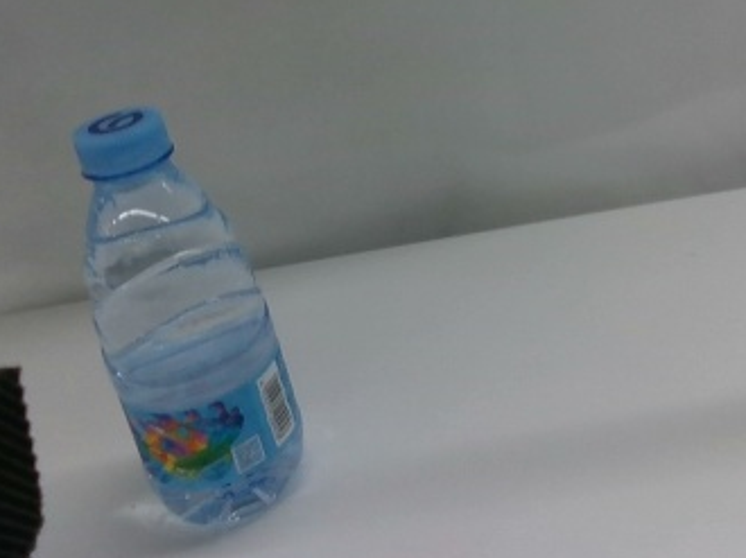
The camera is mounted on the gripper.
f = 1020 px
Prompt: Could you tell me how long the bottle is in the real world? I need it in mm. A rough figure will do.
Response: 167

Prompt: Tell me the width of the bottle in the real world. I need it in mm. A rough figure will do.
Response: 60

